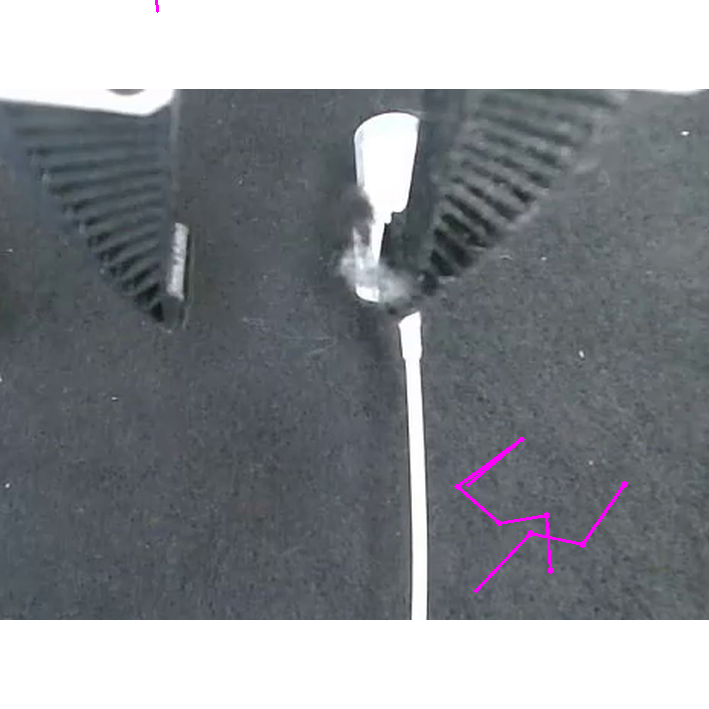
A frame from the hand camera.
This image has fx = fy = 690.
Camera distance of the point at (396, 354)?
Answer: 17.1 centimeters
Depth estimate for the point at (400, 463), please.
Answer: 16.5 centimeters
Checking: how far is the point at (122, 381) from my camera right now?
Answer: 17.3 centimeters
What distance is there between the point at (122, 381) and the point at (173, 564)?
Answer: 4.7 centimeters
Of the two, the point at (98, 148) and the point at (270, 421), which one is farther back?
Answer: The point at (270, 421)
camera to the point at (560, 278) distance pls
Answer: 17.2 centimeters
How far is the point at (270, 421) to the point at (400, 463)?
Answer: 3.3 centimeters
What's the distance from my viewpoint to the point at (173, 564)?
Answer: 16.3 centimeters
